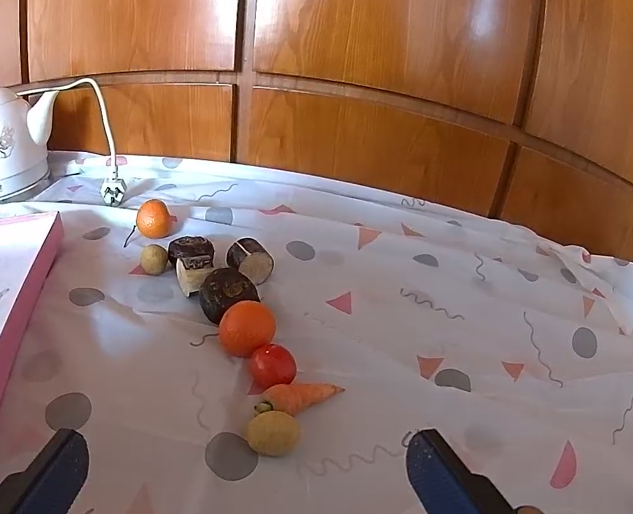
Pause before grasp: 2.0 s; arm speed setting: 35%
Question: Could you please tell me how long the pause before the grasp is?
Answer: 2.0 s

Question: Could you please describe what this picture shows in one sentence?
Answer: A robot gripper faces a group of fruits and vegetables laid out on a white patterned cloth, with a white kettle to the left and wooden panels behind.

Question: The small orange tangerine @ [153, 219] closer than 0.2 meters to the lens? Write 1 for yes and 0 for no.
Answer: 0

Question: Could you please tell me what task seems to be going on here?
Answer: The gripper seems to be getting ready to pick up or sort produce.

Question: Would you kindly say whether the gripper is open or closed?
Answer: It is open.

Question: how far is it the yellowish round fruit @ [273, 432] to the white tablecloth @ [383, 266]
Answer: 0.249 meters

